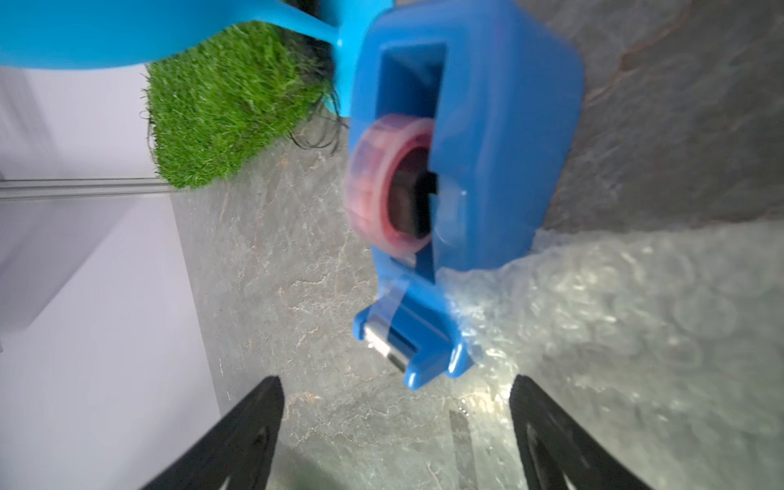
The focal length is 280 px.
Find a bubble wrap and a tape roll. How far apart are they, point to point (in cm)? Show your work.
Bubble wrap: at (641, 322), depth: about 8.4 cm
Tape roll: at (388, 162), depth: about 7.3 cm
Difference in the image plane: about 8.8 cm
Depth difference = 8.4 - 7.3 = 1.1 cm
Distance = sqrt(difference in the image plane^2 + depth difference^2) = sqrt(8.8^2 + 1.1^2) = 8.9 cm
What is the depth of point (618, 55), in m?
0.078
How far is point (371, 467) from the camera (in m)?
0.210
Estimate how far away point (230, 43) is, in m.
0.161
